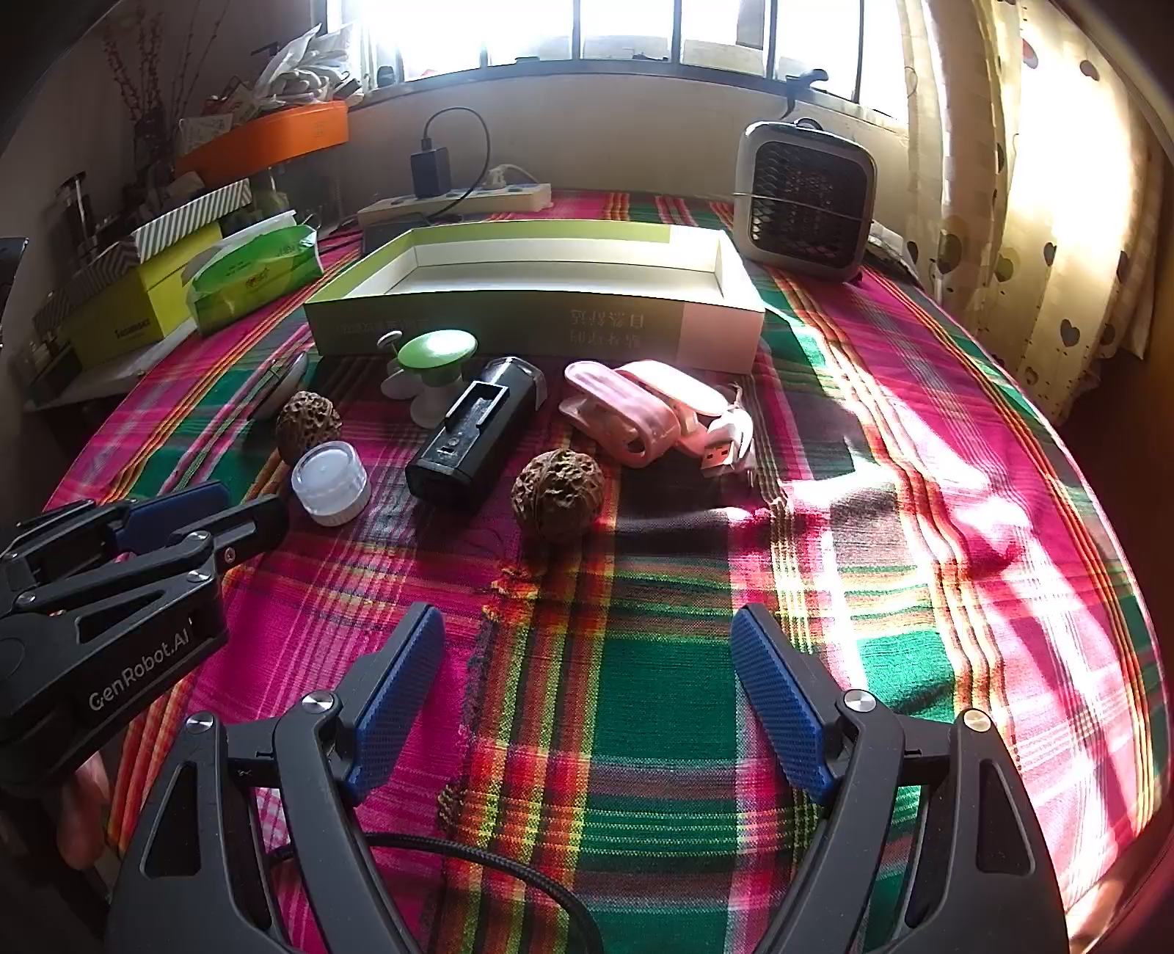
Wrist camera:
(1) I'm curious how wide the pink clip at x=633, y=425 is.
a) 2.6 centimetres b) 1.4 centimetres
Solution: a)
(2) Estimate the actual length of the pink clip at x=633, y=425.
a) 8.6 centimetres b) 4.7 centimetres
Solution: b)
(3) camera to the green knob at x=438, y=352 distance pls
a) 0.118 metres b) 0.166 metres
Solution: b)
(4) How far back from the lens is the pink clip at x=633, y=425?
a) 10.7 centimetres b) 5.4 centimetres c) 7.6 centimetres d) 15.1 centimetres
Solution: d)
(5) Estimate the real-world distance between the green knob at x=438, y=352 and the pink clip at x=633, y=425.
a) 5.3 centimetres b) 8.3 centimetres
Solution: b)
